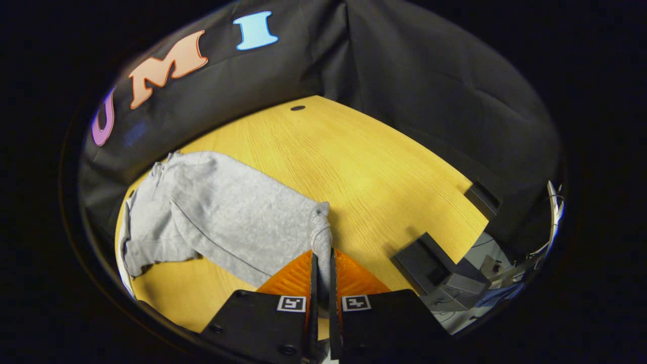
What's the depth to the yellow table at 364,167?
1) 17.0 in 2) 11.0 in
2
Distance of point 293,124 from the lens?
1) 6.9 in 2) 17.2 in 3) 27.2 in 4) 10.9 in
2
In three-dimensional space, how far apart are point 378,115 and the yellow table at 364,167?
1) 43.0 in 2) 132.4 in 3) 24.5 in 4) 75.5 in
3
How far off is point 440,257 from whoever took this picture?
1) 5.2 in 2) 10.7 in 3) 21.9 in
1
Report the depth value at point 269,162.
1) 4.2 in 2) 12.7 in 3) 7.3 in
2
Point 250,82 or point 420,127: which one is nearer the camera?
1) point 420,127 2) point 250,82
2
What's the camera's distance to point 378,115?
1) 28.6 in 2) 53.9 in
1
What depth would a depth sensor at the camera report for point 450,181?
1) 9.1 in 2) 5.2 in
1
